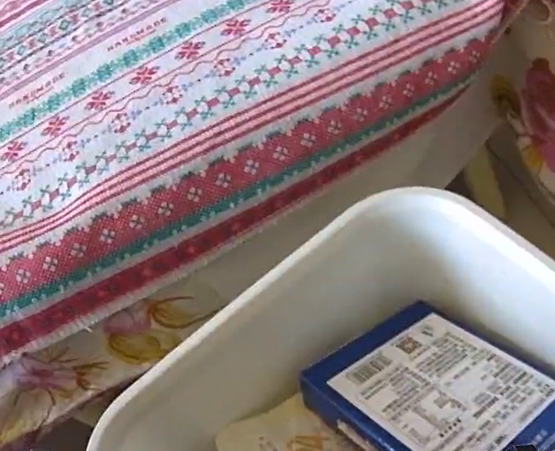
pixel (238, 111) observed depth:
282mm
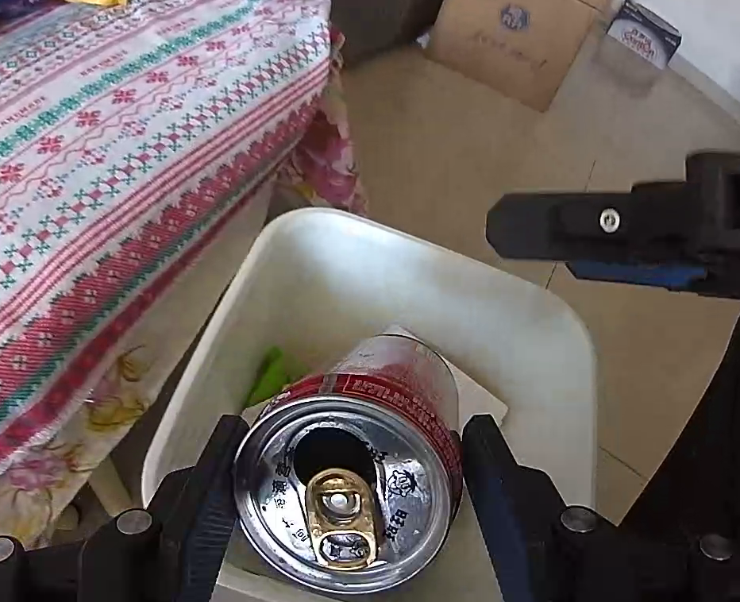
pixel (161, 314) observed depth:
261mm
